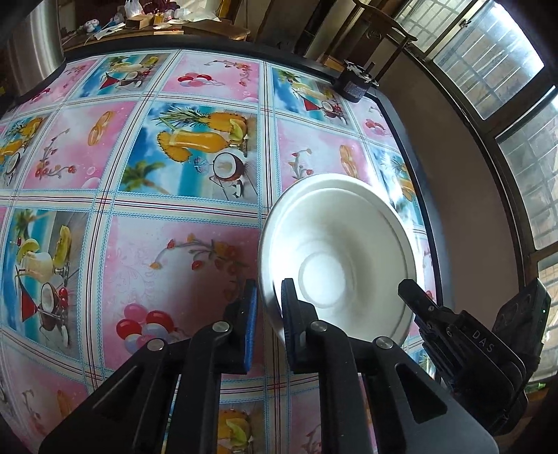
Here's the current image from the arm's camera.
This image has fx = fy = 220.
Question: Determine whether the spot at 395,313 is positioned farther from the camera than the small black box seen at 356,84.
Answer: no

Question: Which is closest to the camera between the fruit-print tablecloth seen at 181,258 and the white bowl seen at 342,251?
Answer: That's the fruit-print tablecloth.

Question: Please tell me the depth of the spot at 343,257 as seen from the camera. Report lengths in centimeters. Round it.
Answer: Estimated at 18 centimeters.

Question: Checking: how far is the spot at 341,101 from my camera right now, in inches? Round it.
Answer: Its depth is about 12 inches.

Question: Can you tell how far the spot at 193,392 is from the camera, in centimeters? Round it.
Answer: About 4 centimeters.

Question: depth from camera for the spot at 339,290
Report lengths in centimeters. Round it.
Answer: Maybe 18 centimeters.

